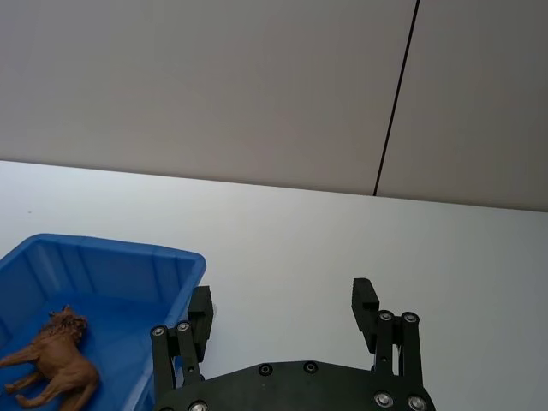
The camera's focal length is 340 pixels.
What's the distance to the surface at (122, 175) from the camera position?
581 millimeters
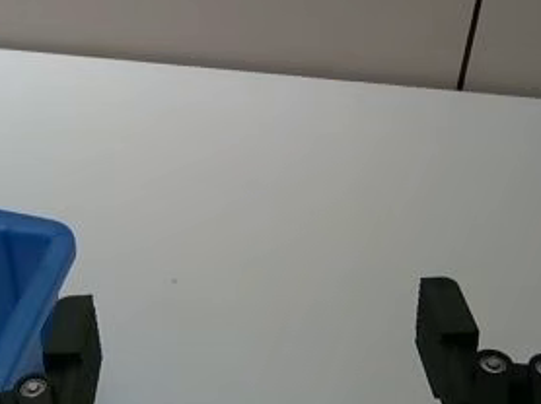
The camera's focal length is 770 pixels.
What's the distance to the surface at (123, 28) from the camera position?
557 millimeters
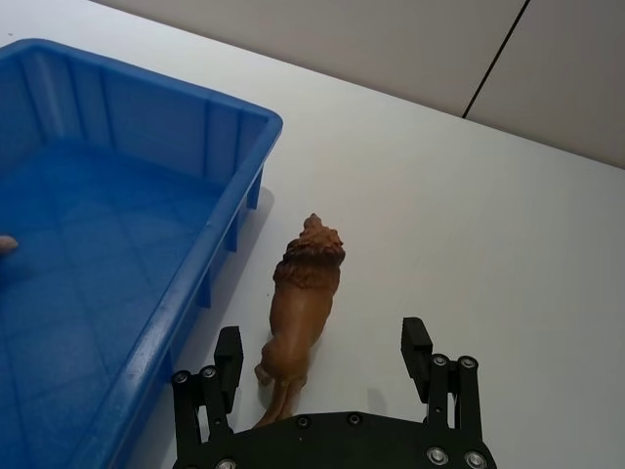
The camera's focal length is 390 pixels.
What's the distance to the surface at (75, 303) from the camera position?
211 millimeters
